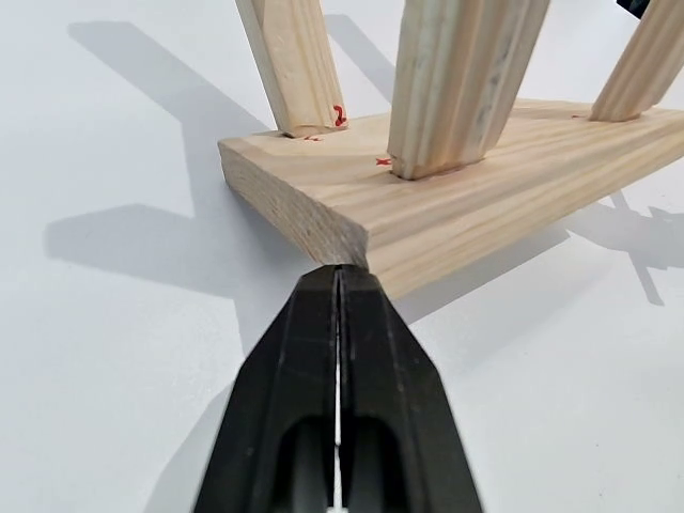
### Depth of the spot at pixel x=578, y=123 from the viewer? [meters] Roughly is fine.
0.17

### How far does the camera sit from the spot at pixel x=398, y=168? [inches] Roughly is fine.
4

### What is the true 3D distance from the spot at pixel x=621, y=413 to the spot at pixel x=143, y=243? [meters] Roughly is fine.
0.28

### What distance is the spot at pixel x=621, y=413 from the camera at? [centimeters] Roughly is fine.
19

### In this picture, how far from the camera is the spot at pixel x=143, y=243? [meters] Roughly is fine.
0.16

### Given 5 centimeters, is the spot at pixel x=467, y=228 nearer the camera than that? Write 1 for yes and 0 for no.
0

